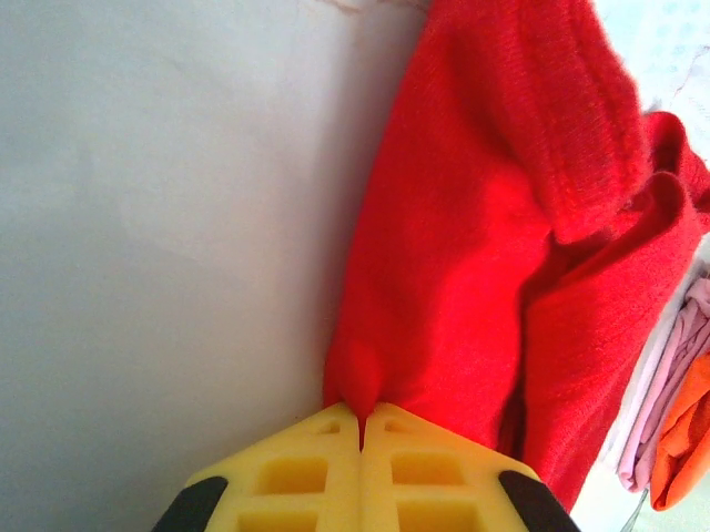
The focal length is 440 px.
- camera-to-cloth at x=466, y=254 distance: 80 mm
- camera-to-surface at x=553, y=245 distance: 98 mm
- camera-to-surface at x=173, y=305 distance: 62 mm
- camera-to-surface at x=464, y=456 distance: 69 mm
- camera-to-surface at x=444, y=141 distance: 76 mm
- camera-to-surface at x=469, y=347 distance: 96 mm
- the surface at x=387, y=391 z-depth: 87 mm
- the surface at x=409, y=252 range from camera: 79 mm
